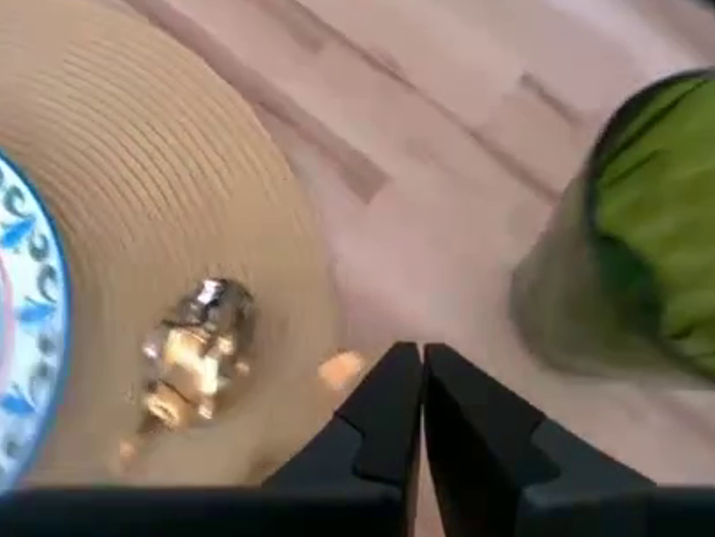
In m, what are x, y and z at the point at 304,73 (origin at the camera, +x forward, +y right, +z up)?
(0.270, -0.025, 0.091)

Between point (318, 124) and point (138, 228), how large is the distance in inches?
3.58

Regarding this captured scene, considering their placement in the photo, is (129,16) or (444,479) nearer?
(444,479)

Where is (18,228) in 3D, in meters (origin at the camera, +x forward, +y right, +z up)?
(0.236, -0.137, 0.016)

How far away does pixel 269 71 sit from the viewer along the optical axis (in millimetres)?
270

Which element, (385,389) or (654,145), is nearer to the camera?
(385,389)

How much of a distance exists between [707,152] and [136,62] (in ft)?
0.781

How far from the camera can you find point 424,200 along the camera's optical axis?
0.252m

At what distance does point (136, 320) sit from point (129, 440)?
0.047m

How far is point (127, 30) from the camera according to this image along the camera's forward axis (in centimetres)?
27.4

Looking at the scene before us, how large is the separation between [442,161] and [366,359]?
0.095 metres

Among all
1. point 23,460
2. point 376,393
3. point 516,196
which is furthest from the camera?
point 516,196

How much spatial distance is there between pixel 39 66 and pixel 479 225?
0.214 meters

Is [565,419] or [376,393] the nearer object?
[376,393]

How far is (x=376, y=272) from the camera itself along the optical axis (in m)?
0.243

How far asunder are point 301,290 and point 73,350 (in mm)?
93

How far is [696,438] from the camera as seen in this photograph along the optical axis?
0.225 metres

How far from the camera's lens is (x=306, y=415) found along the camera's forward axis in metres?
0.226

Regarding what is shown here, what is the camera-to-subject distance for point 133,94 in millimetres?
265

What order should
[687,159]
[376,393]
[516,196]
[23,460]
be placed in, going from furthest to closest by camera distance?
[516,196] > [23,460] > [687,159] > [376,393]

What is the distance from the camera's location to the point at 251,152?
257 millimetres

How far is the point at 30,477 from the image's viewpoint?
8.62 inches

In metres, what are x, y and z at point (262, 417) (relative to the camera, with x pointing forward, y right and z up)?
(0.225, -0.037, -0.058)
